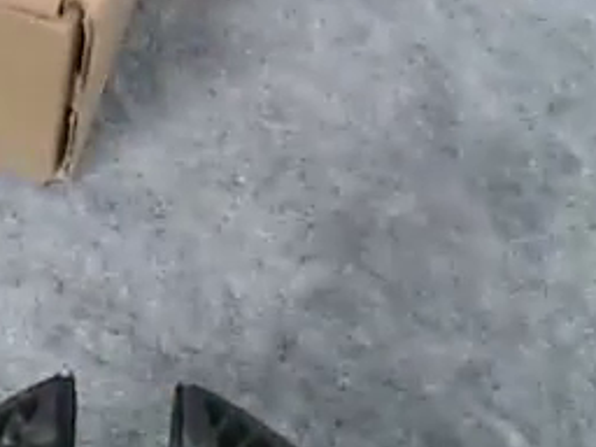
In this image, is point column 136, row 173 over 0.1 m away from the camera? Yes.
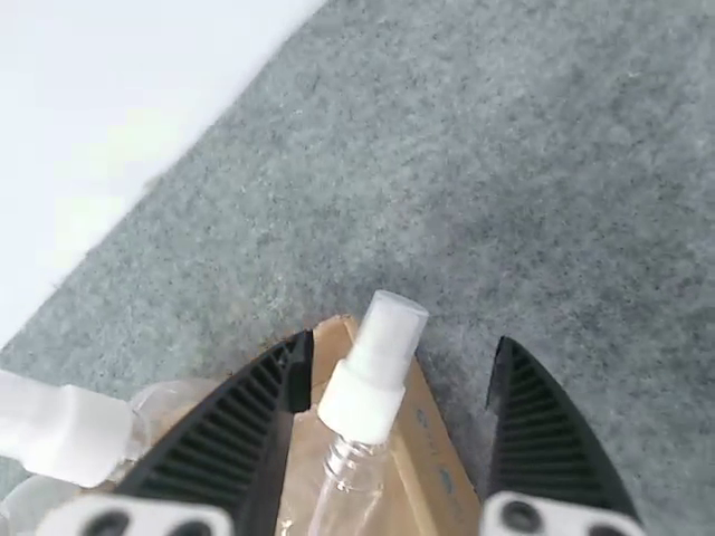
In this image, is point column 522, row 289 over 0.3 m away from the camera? No.
